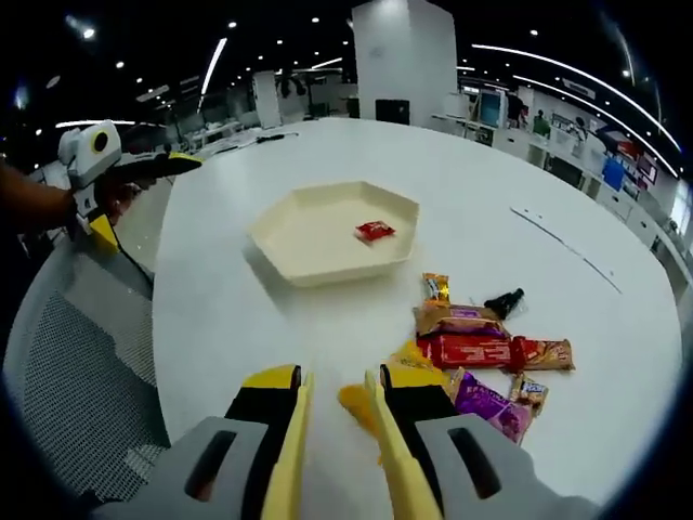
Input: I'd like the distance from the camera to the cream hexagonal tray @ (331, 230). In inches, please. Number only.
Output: 11.9
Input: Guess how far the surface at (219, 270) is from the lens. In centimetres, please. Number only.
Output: 26.5
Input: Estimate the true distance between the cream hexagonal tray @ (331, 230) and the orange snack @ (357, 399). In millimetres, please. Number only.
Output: 213
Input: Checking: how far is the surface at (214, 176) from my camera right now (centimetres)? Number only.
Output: 61.4
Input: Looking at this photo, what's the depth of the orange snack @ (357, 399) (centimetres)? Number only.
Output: 14.5
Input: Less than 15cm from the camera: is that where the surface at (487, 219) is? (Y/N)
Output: N
